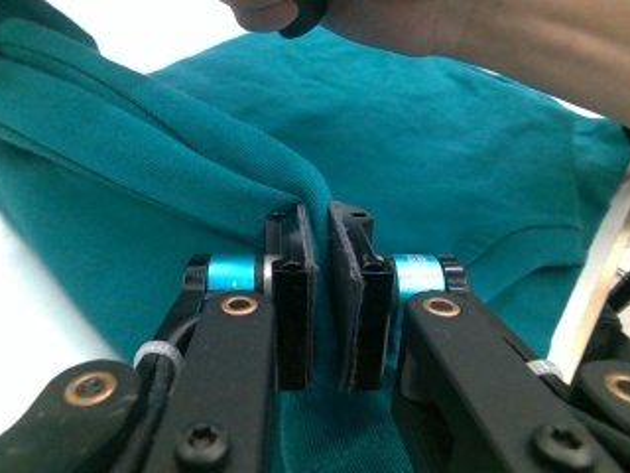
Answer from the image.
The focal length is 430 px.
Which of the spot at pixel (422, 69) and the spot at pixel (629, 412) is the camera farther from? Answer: the spot at pixel (422, 69)
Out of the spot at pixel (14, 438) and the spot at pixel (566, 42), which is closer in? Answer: the spot at pixel (14, 438)
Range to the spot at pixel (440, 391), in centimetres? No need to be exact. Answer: 6 centimeters
